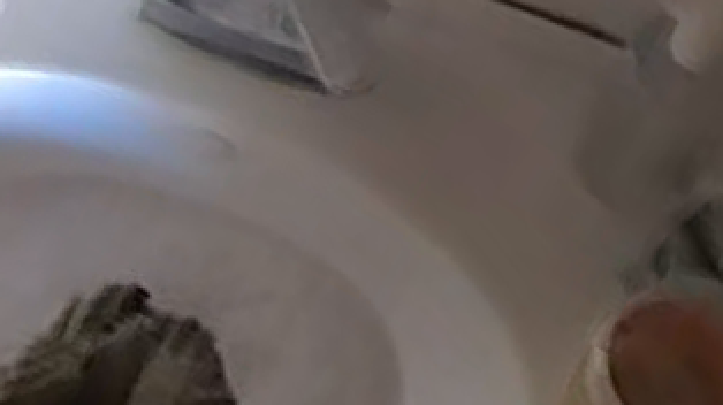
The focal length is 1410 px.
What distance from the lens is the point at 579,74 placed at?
0.864 meters

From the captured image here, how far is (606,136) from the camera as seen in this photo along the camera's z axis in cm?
83.4

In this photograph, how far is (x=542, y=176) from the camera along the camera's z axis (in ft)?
2.847

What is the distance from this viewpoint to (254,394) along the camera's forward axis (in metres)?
0.897

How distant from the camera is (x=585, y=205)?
855 millimetres

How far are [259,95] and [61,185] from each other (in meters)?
0.142

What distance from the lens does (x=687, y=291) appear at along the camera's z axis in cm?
72.0

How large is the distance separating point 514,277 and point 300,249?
0.144 meters

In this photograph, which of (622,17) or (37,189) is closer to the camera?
(622,17)

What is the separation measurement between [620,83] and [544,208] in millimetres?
98

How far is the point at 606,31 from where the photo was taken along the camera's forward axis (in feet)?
2.443

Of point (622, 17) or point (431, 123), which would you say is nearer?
point (622, 17)

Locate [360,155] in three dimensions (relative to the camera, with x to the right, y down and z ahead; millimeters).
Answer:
(-1, -30, 911)

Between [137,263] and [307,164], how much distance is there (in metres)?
0.129

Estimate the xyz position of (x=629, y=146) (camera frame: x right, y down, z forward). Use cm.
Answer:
(15.5, -3.2, 82.3)

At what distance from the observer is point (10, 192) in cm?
92.8

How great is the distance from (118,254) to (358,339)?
0.546 ft

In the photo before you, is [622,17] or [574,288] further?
[574,288]

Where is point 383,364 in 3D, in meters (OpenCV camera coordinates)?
(0.014, 0.103, 0.890)

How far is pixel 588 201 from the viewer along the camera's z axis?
855 mm

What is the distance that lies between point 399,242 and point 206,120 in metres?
0.149
